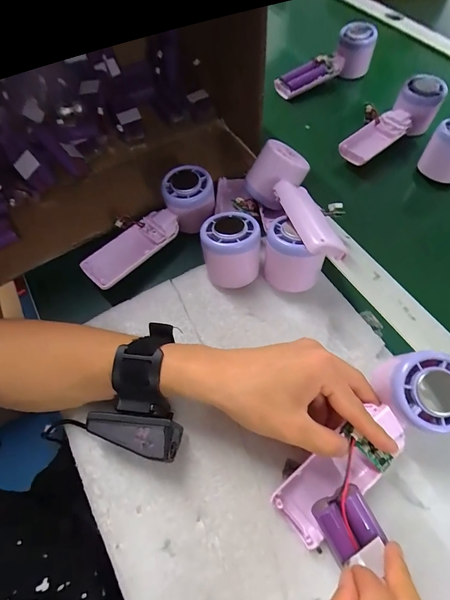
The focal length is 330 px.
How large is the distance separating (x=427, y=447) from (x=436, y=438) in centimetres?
1.1

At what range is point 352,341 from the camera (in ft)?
1.014

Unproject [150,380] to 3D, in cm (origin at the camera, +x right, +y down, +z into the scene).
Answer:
(-5.5, 5.9, 23.9)

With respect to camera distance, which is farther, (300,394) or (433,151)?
(433,151)

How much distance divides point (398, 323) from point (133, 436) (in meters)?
0.266

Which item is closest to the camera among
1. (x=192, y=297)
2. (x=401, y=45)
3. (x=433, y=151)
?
(x=192, y=297)

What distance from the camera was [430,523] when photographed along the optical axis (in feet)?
0.788

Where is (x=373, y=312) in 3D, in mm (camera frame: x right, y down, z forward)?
(150, 13, 330)

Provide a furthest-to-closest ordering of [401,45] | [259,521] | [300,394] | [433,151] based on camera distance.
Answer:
[401,45] → [433,151] → [259,521] → [300,394]

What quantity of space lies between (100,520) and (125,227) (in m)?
0.271

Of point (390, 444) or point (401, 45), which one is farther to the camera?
point (401, 45)

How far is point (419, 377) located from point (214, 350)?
148mm

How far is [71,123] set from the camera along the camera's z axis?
1.359 ft

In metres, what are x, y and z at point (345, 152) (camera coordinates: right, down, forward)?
(0.160, -0.195, 0.433)

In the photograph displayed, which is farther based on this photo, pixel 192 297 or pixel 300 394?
pixel 192 297

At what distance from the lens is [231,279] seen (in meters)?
0.319

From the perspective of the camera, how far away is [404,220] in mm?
565

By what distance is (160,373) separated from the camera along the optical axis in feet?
0.779

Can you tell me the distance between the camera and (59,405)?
0.870 feet

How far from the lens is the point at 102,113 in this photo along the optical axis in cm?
41.4

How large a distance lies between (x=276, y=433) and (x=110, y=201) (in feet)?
1.168

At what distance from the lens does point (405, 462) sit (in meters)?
0.258

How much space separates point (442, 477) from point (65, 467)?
17.59 inches
